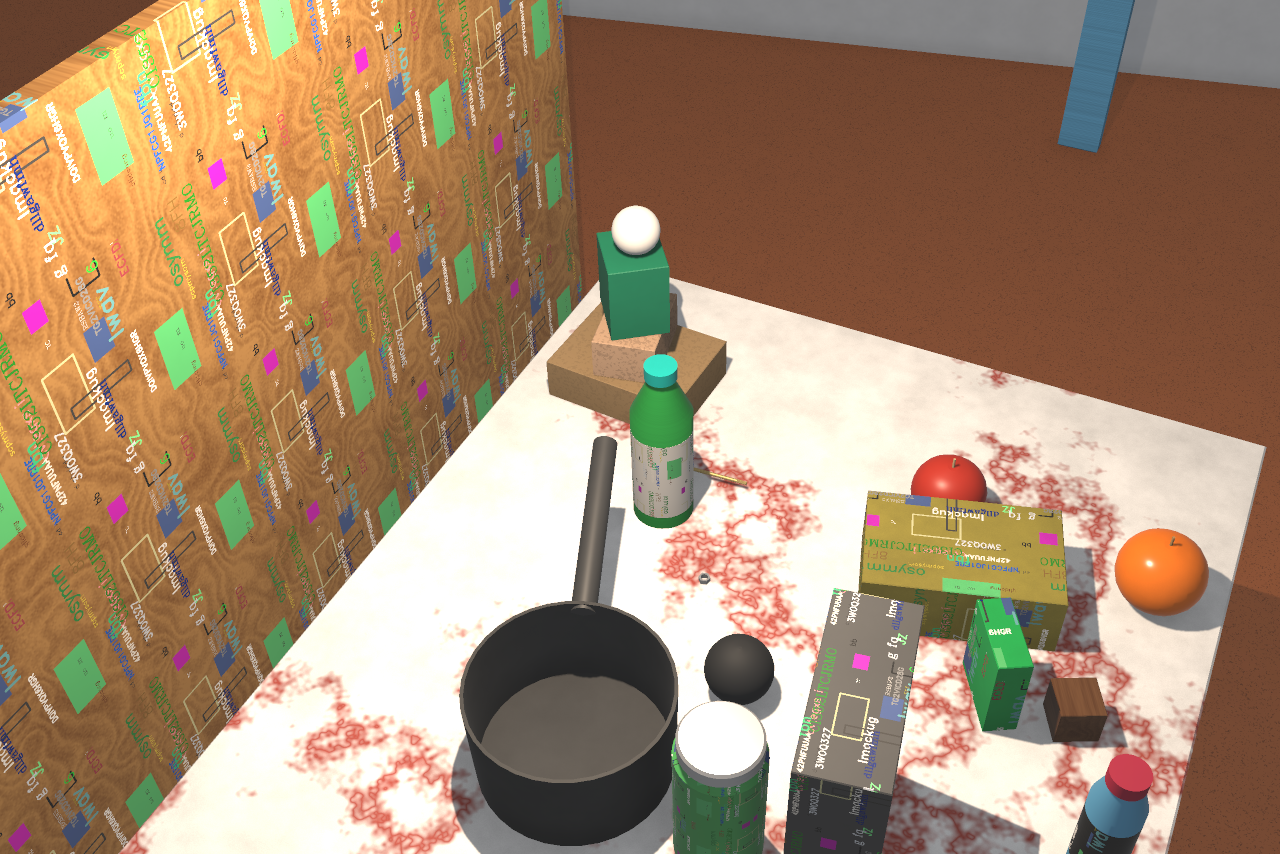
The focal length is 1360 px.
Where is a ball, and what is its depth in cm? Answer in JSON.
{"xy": [635, 230], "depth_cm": 128.8}
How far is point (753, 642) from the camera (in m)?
1.131
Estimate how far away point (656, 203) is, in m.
3.092
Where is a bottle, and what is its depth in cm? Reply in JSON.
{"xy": [1114, 809], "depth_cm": 95.9}
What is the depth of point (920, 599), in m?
1.166
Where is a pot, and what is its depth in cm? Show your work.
Position in the image: (573, 704)
Edges: (463, 674), (649, 627)
Apparent span = √((649 − 463)² + (674 − 627)²) = 192 px
Real span ≈ 15.3 cm
Depth = focal length × real span ÷ apparent span = 1360 × 15.3 ÷ 192 = 108.4 cm
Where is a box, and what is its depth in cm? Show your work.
Position in the image: (966, 562)
Edges: (860, 560), (1066, 581)
Apparent span = √((1066 − 860)² + (581 − 560)²) = 207 px
Real span ≈ 17.4 cm
Depth = focal length × real span ÷ apparent span = 1360 × 17.4 ÷ 207 = 114.3 cm
